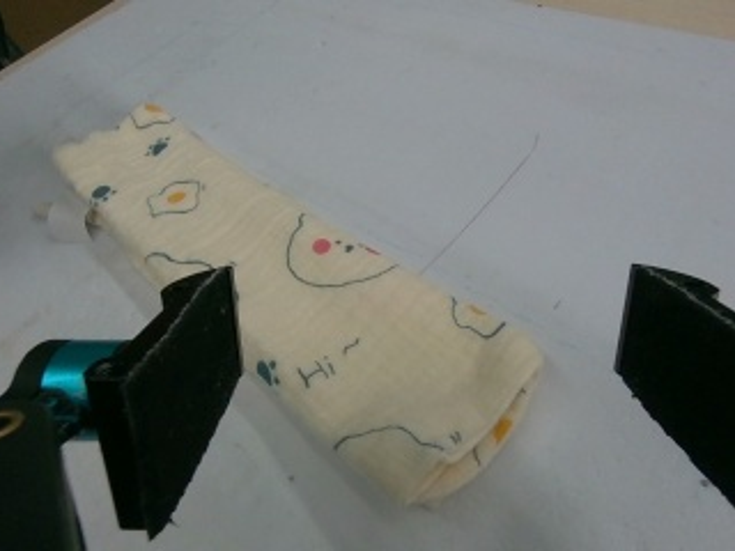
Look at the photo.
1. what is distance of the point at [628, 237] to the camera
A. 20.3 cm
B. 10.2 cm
A
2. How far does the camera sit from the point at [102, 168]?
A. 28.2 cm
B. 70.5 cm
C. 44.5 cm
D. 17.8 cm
A
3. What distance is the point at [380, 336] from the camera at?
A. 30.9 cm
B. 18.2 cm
B
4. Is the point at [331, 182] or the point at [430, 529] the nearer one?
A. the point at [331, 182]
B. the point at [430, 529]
B
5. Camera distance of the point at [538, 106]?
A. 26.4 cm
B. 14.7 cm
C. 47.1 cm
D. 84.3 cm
A
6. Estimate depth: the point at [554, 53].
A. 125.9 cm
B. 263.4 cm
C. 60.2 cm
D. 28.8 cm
D
